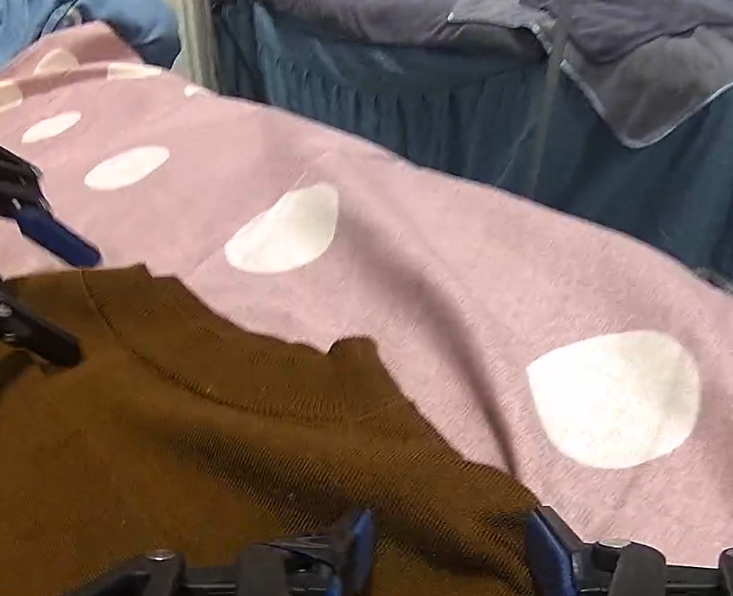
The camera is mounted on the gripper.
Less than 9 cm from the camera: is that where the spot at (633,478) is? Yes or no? No.
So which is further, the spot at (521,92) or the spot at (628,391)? Probably the spot at (521,92).
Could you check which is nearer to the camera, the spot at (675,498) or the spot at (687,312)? That would be the spot at (675,498).
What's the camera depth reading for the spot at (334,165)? I'd estimate 34.3 cm.
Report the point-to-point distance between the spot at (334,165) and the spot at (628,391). The distance is about 22.2 cm.
